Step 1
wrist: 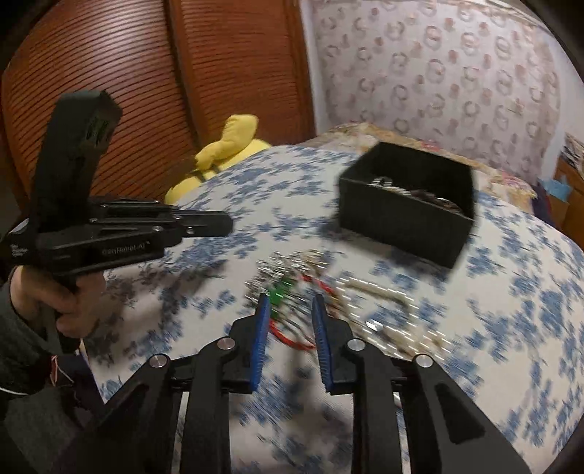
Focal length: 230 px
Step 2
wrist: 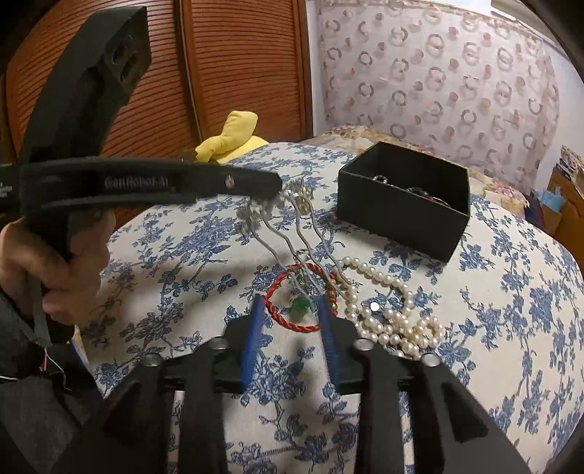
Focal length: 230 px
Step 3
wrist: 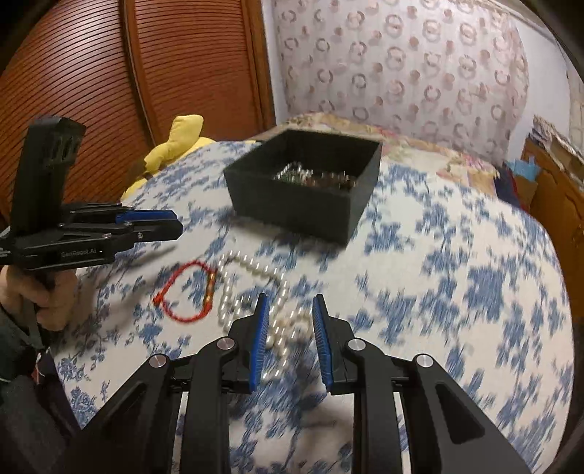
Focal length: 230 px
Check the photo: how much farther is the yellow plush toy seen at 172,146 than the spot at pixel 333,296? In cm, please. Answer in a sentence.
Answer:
The yellow plush toy seen at 172,146 sits deeper in the scene than the spot at pixel 333,296, by 40.5 centimeters.
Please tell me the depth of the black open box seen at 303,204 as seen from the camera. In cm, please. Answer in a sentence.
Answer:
The black open box seen at 303,204 sits 18.3 centimeters from the camera.
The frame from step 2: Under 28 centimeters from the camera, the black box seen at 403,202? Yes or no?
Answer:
Yes
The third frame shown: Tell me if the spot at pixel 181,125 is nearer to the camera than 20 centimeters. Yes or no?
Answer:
No
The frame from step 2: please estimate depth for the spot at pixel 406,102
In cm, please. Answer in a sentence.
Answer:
The range from the camera to the spot at pixel 406,102 is 148.7 centimeters.
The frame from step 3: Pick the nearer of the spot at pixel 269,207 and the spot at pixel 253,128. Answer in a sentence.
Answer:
Of the two, the spot at pixel 269,207 and the spot at pixel 253,128, the one nearest the camera is the spot at pixel 269,207.
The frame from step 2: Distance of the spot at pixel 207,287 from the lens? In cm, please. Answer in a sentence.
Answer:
Relative to the camera, the spot at pixel 207,287 sits at a depth of 18.5 centimeters.
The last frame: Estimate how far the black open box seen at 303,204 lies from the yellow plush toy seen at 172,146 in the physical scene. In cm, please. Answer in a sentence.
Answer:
The straight-line distance between the yellow plush toy seen at 172,146 and the black open box seen at 303,204 is 60.0 centimeters.
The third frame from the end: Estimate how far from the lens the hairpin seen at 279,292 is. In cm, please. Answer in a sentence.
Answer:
In camera coordinates, the hairpin seen at 279,292 has a depth of 17.9 centimeters.
